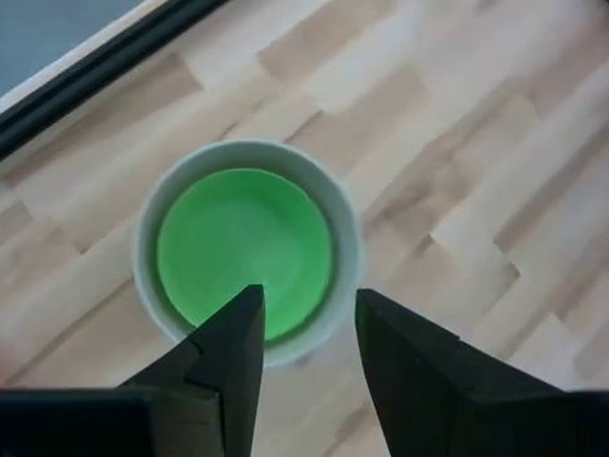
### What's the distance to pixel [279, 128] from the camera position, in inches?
14.1 inches

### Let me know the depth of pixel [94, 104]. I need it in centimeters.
32.5 centimeters

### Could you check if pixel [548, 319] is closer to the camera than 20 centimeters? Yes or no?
no

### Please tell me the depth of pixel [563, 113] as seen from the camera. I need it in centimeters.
42.8 centimeters

